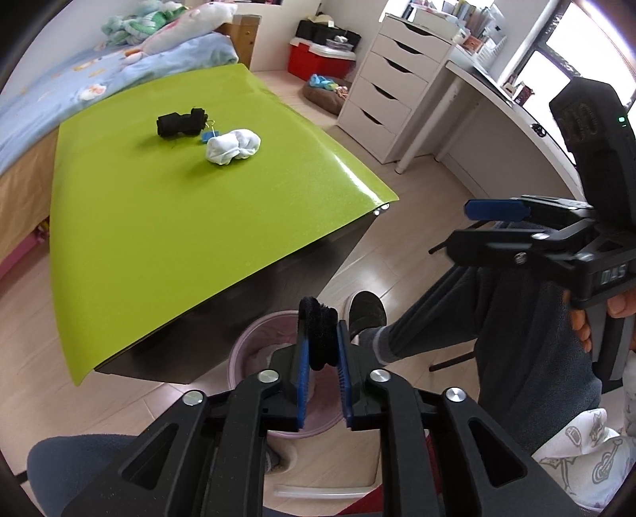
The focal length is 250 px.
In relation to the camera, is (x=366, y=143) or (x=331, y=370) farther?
(x=366, y=143)

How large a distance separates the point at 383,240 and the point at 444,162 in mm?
942

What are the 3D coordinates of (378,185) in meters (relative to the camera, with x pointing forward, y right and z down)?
(0.349, 0.086, -0.127)

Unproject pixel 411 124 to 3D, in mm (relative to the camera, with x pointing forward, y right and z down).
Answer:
(868, 387, -621)

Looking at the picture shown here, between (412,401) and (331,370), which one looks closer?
(412,401)

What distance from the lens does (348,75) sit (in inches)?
55.71

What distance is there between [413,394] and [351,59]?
197.3cm

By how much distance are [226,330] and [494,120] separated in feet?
5.03

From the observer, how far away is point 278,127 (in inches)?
13.73

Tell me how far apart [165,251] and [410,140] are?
112.9cm

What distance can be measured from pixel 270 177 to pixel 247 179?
29mm

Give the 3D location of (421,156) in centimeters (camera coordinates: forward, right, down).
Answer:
(127.0, 60.5, -68.0)

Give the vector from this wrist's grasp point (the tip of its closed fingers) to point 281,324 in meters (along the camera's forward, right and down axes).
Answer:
(0.300, -0.071, 0.065)

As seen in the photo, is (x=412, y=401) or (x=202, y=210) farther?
(x=202, y=210)

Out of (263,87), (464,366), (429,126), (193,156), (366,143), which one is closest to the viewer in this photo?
(193,156)

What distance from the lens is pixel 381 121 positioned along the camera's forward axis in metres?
0.94

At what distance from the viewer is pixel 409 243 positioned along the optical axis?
0.88m

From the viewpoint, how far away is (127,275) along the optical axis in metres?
0.18

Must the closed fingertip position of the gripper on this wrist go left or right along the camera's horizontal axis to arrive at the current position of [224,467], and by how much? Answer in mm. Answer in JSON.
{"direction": "left", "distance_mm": 22}

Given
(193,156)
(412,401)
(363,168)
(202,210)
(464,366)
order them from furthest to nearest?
(464,366) → (363,168) → (193,156) → (202,210) → (412,401)

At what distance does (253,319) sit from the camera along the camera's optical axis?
0.38 metres

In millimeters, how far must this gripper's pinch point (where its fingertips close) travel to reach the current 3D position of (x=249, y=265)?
121

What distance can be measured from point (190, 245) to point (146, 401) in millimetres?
476

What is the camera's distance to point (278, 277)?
27.9cm

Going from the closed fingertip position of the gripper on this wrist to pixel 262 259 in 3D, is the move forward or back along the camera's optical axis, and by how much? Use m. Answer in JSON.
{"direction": "forward", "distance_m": 0.101}

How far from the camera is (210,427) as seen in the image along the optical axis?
62 millimetres

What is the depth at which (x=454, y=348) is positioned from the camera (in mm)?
723
